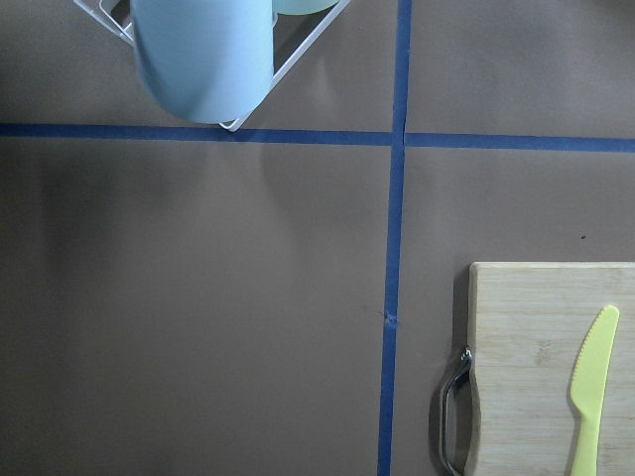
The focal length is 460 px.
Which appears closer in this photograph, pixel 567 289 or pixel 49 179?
pixel 567 289

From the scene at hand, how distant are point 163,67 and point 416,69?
18.6 centimetres

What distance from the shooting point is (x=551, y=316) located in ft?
1.05

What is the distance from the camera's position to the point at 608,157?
327mm

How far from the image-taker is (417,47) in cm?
32.8

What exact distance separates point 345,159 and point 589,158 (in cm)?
17.3

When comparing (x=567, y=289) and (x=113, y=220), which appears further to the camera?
(x=113, y=220)

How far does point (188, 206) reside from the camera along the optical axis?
1.120ft

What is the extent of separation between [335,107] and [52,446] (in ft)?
1.10

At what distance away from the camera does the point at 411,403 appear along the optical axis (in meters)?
0.34

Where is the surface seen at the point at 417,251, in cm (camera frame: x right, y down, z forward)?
(7.2, 0.8, 33.7)

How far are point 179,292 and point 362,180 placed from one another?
159mm

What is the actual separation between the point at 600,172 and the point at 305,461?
30.3 centimetres

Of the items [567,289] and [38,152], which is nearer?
[567,289]

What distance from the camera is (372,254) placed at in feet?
1.11

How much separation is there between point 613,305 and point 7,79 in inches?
18.34

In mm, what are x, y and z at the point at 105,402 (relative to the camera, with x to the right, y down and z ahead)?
(-162, 123, 351)

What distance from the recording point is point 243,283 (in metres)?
0.34

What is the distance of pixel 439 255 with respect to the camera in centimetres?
33.6

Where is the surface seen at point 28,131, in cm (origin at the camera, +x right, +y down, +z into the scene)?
(-21.5, -8.1, 34.2)

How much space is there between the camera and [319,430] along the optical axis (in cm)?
34.7
